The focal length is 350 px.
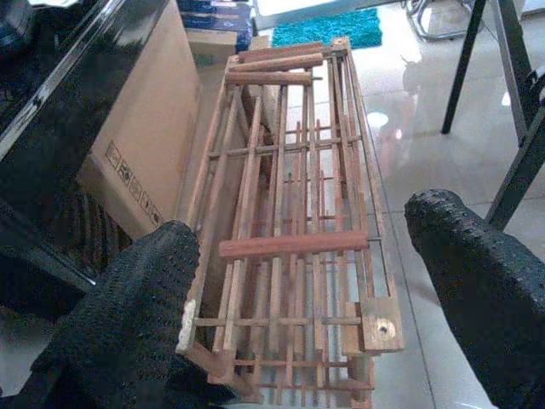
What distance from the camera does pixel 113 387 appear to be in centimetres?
6.1

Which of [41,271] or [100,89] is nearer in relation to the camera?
[41,271]

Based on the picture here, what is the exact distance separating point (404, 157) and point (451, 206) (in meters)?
1.019

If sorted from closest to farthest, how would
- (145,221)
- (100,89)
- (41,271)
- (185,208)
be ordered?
(41,271)
(100,89)
(145,221)
(185,208)

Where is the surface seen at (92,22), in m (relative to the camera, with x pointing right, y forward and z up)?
(-0.180, 0.344, 0.180)

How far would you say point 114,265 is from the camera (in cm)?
7.9

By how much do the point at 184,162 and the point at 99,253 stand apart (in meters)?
0.290

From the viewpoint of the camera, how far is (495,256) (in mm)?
68

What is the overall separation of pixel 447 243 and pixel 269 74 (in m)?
0.564

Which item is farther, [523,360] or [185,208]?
[185,208]

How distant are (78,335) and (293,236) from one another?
328mm

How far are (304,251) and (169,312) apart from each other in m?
0.306

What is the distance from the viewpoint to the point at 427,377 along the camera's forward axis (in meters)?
0.691

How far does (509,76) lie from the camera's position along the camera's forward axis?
476 mm

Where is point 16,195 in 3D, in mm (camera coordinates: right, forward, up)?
(-178, 240, 6)

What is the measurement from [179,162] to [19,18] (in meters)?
0.291

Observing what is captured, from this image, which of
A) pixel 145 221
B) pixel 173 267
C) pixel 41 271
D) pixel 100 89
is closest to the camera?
pixel 173 267

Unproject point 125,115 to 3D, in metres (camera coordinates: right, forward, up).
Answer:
(-0.177, 0.415, 0.106)

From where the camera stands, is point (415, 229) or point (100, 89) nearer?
point (415, 229)

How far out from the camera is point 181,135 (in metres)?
0.596

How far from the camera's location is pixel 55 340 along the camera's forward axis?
6.3 cm

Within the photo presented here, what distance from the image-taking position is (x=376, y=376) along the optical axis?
705 millimetres

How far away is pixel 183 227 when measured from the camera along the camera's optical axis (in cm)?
9.9
